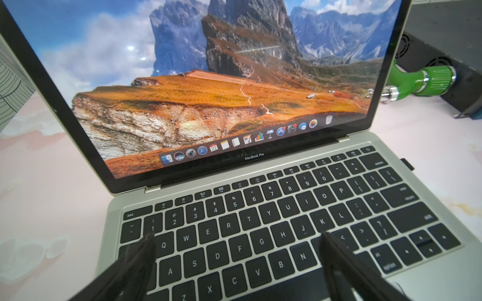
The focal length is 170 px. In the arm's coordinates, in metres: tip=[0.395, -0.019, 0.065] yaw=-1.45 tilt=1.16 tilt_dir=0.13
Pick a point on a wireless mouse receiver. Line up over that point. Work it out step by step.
Wireless mouse receiver: pixel (407, 164)
Spot straight below the gripper: (241, 258)
Offset right in the picture ≈ 0.187 m
Offset up in the picture ≈ 0.083 m
Picture right, in the arm's axes = (cos(yaw), sin(yaw)) = (cos(-1.45), sin(-1.45)) = (0.121, -0.993)
Picture up, in the arm's axes = (-sin(yaw), cos(yaw)) = (0.993, 0.121)
Move = offset right × picture right + offset up × picture up = 0.187 × (0.121, -0.993) + 0.083 × (0.993, 0.121) = (0.105, -0.176) m
Target = tip + move = (0.395, -0.019) + (0.105, -0.176) = (0.500, -0.195) m
Length of the move = √(0.105² + (-0.176)²) = 0.205 m
Lined up before the move (within 0.02 m)? 0.205 ≥ 0.02, so no
